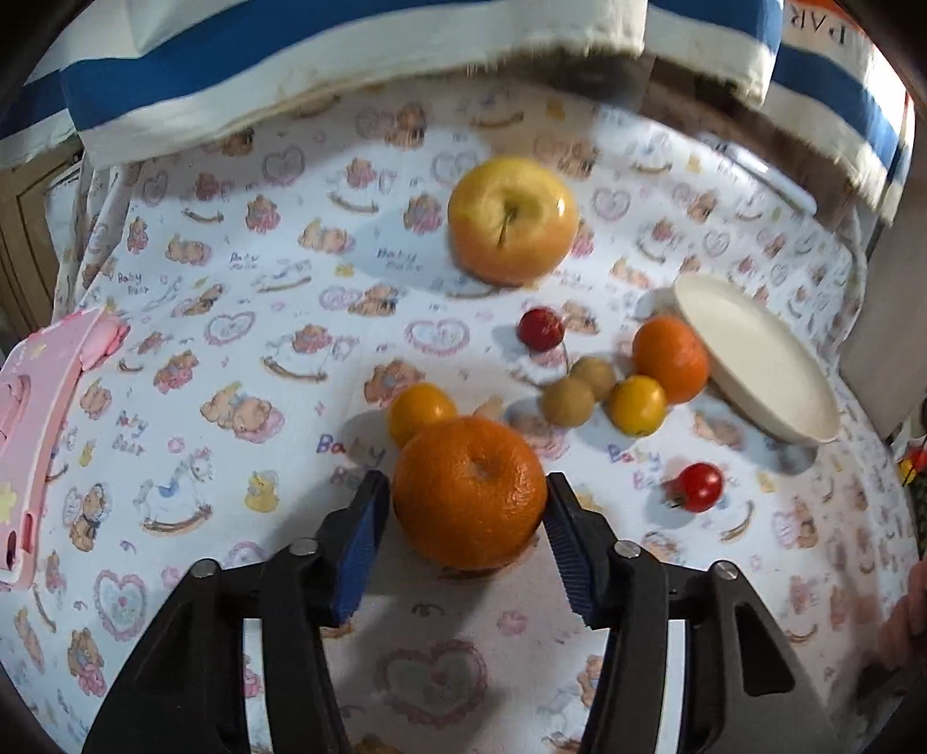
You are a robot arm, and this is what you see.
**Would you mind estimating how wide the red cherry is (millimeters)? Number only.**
26

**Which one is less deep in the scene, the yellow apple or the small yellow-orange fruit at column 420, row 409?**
small yellow-orange fruit

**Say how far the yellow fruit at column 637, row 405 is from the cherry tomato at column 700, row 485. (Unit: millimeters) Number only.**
49

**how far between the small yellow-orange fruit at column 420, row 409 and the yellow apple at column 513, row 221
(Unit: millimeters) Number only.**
137

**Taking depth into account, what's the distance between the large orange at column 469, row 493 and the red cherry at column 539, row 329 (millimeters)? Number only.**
123

